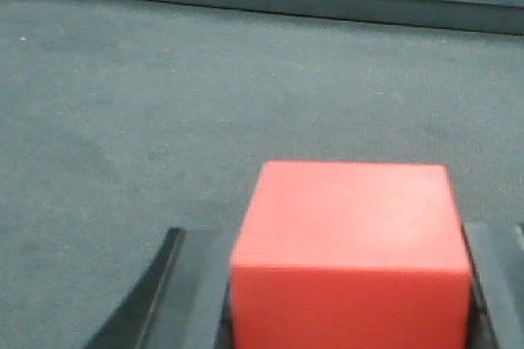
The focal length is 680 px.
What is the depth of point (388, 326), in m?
0.09
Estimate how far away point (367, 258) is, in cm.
9.2
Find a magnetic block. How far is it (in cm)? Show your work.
Position in the image: (352, 266)
Edges: (230, 300), (468, 300)
Apparent size = 468 - 230 = 238 px
Physical size ≈ 3.2 cm
Distance = focal length × physical size / apparent size = 680 × 3.2 / 238 = 9.1 cm
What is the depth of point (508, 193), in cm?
58.2
